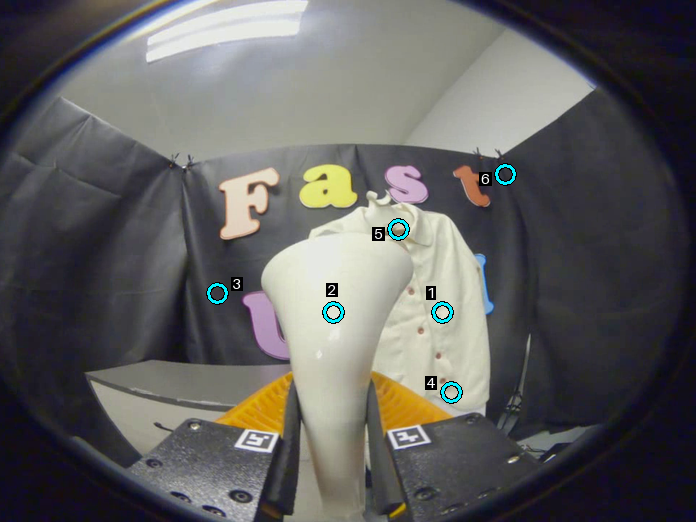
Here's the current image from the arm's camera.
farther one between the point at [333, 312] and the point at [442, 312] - The point at [442, 312].
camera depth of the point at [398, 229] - 50.0cm.
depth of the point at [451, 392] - 38.7cm.
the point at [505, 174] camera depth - 102.0cm.
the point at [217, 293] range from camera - 70.9cm.
